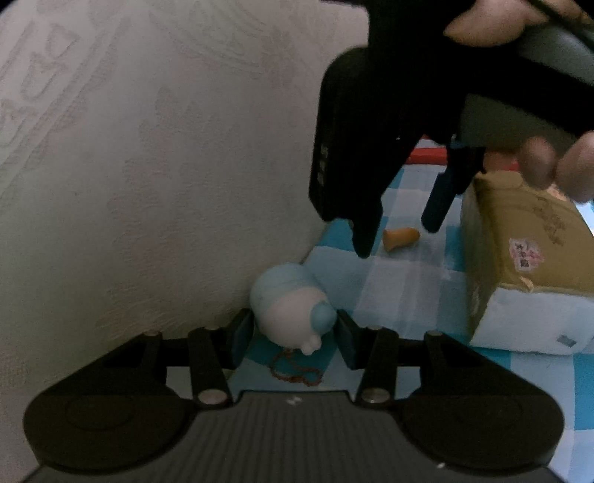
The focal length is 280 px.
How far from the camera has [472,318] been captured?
13.7cm

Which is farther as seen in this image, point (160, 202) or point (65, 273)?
point (160, 202)

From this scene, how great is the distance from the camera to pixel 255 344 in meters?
0.17

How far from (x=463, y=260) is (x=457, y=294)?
1.44 inches

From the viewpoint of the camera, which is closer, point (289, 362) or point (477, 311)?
point (477, 311)

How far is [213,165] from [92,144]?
0.205 feet

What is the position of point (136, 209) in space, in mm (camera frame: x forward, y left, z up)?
(92, 60, 15)

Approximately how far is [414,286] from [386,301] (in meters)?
0.03

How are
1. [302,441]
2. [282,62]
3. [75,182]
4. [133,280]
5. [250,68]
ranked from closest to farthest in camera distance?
[302,441]
[75,182]
[133,280]
[250,68]
[282,62]

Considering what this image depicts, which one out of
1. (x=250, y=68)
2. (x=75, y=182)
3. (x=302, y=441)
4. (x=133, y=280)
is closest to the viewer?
(x=302, y=441)

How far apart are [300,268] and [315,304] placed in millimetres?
29

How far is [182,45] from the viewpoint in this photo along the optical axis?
0.09 metres

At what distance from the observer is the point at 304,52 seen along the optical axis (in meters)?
0.17

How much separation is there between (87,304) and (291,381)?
0.383 feet

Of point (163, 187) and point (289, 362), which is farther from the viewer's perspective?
point (289, 362)

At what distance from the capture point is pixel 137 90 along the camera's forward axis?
0.08m

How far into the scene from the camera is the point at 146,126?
0.09 meters

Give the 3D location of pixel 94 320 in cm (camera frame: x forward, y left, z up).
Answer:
(8.0, 7.4, -2.6)

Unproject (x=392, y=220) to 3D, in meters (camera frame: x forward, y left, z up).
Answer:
(0.248, -0.092, 0.028)

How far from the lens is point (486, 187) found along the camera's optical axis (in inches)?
6.20

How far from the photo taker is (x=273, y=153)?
0.17 metres

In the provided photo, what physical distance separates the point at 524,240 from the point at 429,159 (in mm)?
245

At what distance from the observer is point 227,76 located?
4.53 inches
